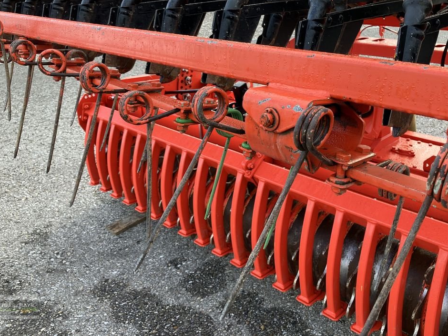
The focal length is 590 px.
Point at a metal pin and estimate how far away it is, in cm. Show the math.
Position in the image: (265, 232)
Endpoints: (221, 319), (305, 151)
Apparent size = sqrt((305 - 221)^2 + (319 - 151)^2) = 188 px
Physical size: about 36.9 cm
Distance from the camera = focal length * physical size / apparent size = 590 * 36.9 / 188 = 115.8 cm
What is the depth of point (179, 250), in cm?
213.9
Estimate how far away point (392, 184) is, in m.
1.14
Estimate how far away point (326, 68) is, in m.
1.18
